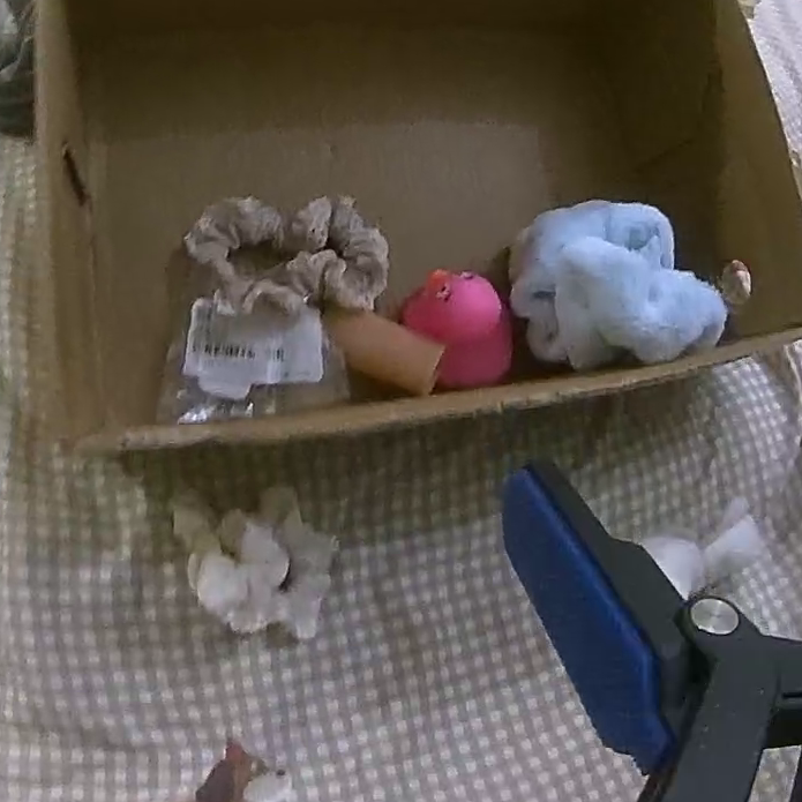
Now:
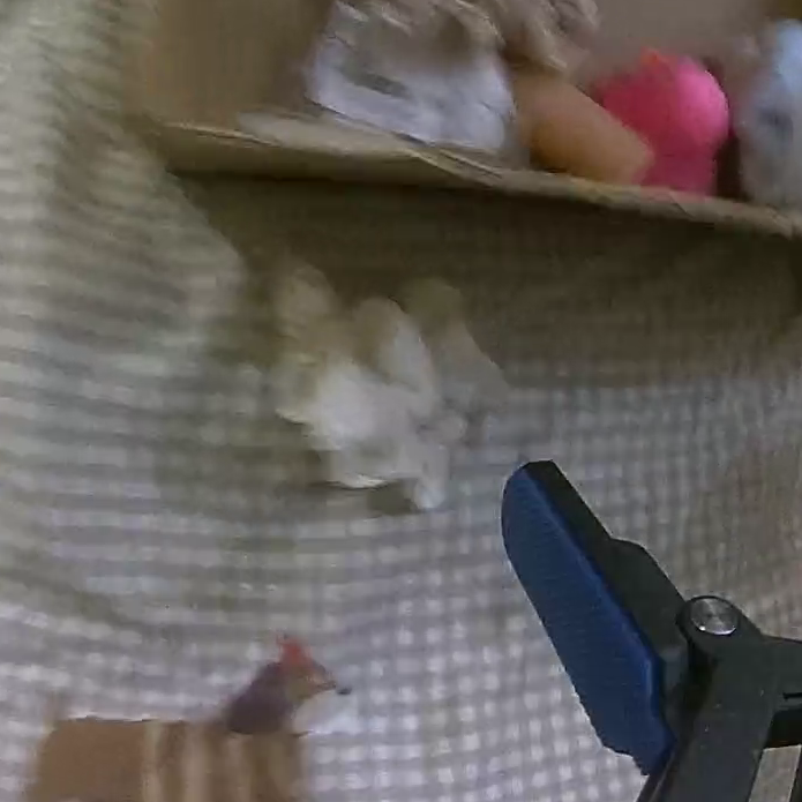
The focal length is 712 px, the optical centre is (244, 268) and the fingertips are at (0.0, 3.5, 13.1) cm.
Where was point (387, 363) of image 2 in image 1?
[242, 551]
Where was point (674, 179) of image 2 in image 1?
[467, 364]
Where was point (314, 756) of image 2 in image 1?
out of view
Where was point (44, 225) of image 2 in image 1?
[10, 493]
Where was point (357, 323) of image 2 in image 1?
[224, 527]
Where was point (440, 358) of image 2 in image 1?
[285, 540]
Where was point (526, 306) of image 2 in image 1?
[360, 486]
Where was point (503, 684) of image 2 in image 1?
[398, 751]
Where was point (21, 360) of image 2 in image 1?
[12, 583]
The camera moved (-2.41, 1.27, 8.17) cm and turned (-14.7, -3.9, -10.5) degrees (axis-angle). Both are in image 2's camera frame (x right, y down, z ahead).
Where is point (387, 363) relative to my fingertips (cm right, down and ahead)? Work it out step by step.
In image 1: (242, 551)
Lens distortion: small
Corrected for the turn = (242, 551) rotated by (14.7, 3.9, 10.5) degrees = (257, 356)
Disparity in x = 257 - 387 = -130 px
Pixels from centre = 257 - 244 = 13 px
Depth = (focal length * move right - pixels from centre * move ahead) / disparity = (712 * (-2.41) - 13 * 8.17) / (-130) = (-1715.92 - 106.21) / (-130) = -1822.13 / (-130) = 14.0 cm
Right of the camera = (x - centre x) * depth / focal length = (387 - 244) * 14.0 / 712 = 2.8 cm
Down from the camera = (y - centre y) * depth / focal length = (363 - 268) * 14.0 / 712 = 1.9 cm
From the fingertips = (right, down, depth) - fingertips = (2.8, 1.9, 14.0) - (0.0, 3.5, 13.1) = (2.8, -1.6, 0.9) cm
Between the fingers? maybe
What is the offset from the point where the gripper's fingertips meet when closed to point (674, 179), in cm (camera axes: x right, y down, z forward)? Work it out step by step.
In image 1: (467, 364)
Lens distortion: too large to triangulate
Estimated depth: about 18.3 cm
Right of the camera: about 12.8 cm
Down from the camera: about -2.6 cm
From the fingertips = (right, down, depth) - fingertips = (12.8, -2.6, 18.3) - (0.0, 3.5, 13.1) = (12.8, -6.1, 5.2) cm
Between the fingers? no
